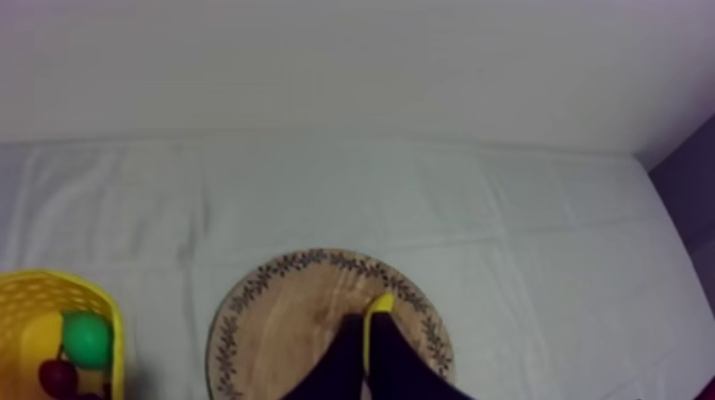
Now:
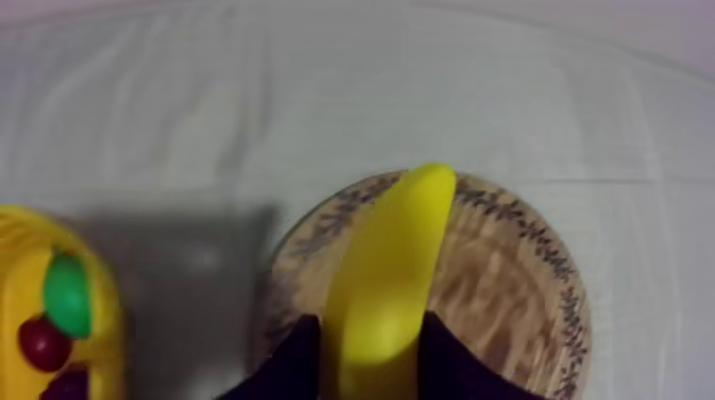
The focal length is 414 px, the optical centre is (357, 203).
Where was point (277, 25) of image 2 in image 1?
[209, 157]
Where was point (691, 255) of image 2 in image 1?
[541, 288]
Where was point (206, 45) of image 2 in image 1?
[163, 171]
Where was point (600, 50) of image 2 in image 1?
[447, 151]
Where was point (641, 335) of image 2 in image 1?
[502, 349]
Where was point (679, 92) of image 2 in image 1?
[521, 169]
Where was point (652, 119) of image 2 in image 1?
[494, 194]
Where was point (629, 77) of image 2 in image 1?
[472, 166]
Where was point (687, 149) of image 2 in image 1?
[530, 211]
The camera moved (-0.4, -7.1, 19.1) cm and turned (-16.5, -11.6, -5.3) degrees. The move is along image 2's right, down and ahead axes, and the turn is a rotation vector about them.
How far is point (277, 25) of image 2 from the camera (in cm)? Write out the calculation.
Match in image 1: (209, 157)
Lens distortion: too large to triangulate
Depth by eye ≈ 40.9 cm
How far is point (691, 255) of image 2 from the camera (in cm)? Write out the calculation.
Match in image 1: (541, 288)
Lens distortion: too large to triangulate
Depth by eye ≈ 42.3 cm
